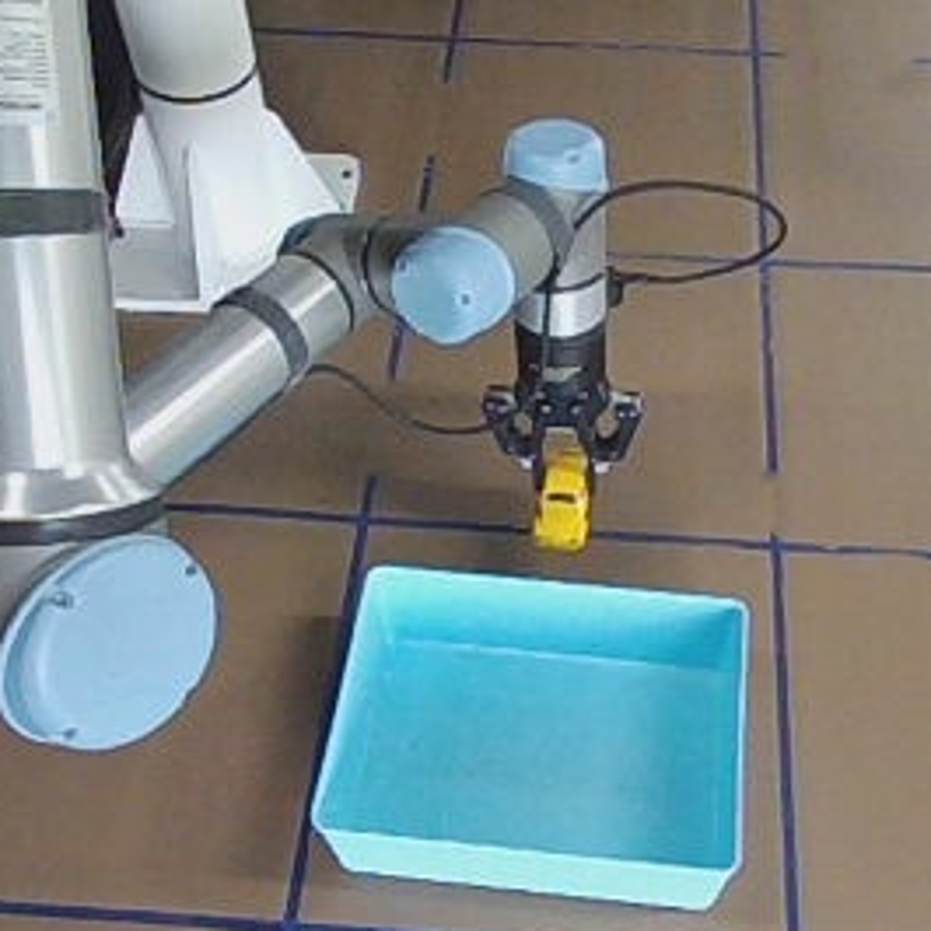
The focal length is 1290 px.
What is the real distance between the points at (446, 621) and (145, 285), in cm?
56.2
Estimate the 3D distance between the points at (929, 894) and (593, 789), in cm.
28.3
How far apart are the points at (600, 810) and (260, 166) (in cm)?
78.0
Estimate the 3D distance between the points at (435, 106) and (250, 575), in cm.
73.3
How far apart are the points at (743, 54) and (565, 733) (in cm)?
103.6
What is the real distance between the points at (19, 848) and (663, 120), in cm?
113.1
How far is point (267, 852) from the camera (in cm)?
106.0
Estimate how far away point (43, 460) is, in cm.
64.6
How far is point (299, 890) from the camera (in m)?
1.040
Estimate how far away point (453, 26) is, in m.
1.727
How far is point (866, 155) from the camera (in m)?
1.578
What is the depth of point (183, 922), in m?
1.026
